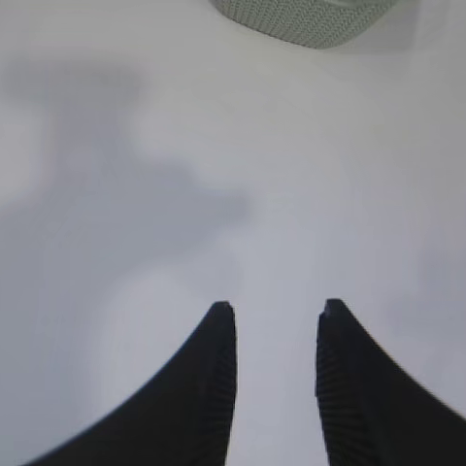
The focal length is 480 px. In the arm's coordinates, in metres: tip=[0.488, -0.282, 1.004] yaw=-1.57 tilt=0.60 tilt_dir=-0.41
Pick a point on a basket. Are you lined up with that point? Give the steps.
Basket: pixel (309, 23)
Where the gripper would land if lowered straight down: (185, 286)
Gap right in the picture ≈ 0.083 m
Gap up in the picture ≈ 0.190 m
Picture right, in the arm's axes = (cos(yaw), sin(yaw)) = (cos(-1.57), sin(-1.57)) = (0.001, -1.000)
Picture up, in the arm's axes = (-sin(yaw), cos(yaw)) = (1.000, 0.001)
Move = gap right × picture right + gap up × picture up = 0.083 × (0.001, -1.000) + 0.190 × (1.000, 0.001) = (0.190, -0.083) m
Goal = tip + move = (0.488, -0.282) + (0.190, -0.083) = (0.678, -0.365) m
Distance to move = √(0.190² + (-0.083)²) = 0.207 m
Lined up (within 0.02 m)? 0.207 ≥ 0.02, so no
